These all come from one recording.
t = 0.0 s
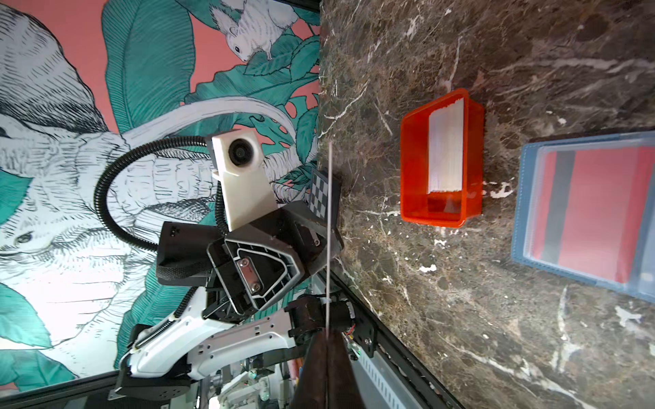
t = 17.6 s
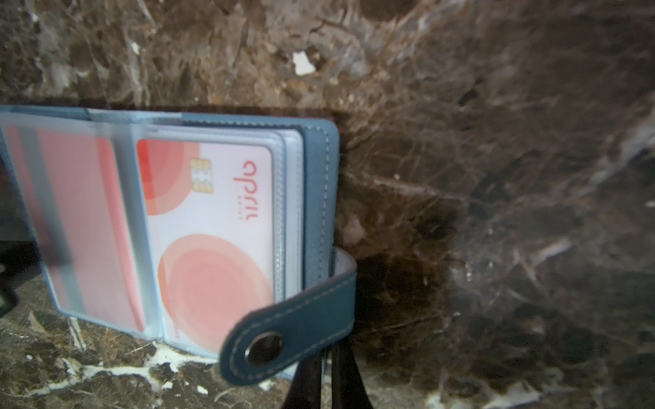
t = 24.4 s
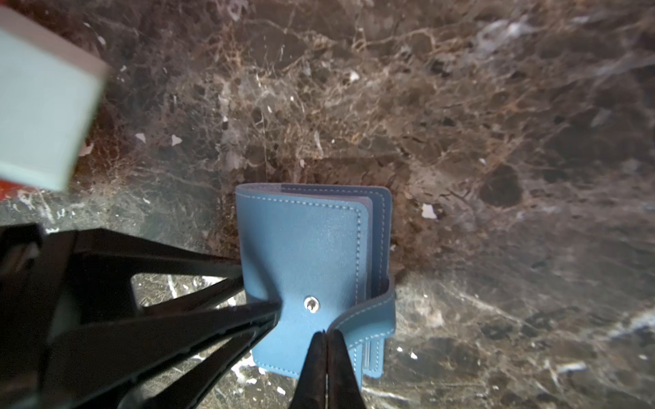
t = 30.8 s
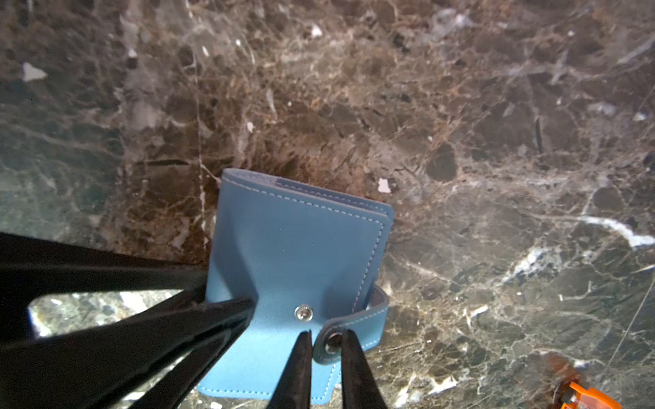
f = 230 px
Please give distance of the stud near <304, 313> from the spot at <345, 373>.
Approximately 0.041 metres
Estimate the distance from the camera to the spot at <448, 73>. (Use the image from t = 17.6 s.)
Approximately 0.066 metres
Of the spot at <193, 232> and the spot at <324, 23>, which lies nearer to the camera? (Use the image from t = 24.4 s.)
The spot at <324, 23>
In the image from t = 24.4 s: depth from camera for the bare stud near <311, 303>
Approximately 0.114 metres
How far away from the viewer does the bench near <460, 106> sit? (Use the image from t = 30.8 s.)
Approximately 0.106 metres
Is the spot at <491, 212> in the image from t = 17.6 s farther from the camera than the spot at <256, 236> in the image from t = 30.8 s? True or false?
False
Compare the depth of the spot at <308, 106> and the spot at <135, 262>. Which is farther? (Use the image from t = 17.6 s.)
The spot at <135, 262>
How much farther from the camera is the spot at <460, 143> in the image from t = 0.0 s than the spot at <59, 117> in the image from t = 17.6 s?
0.139 metres
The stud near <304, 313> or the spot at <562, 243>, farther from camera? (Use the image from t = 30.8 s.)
The spot at <562, 243>
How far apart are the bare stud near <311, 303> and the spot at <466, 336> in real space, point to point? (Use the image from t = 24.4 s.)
Approximately 0.082 metres
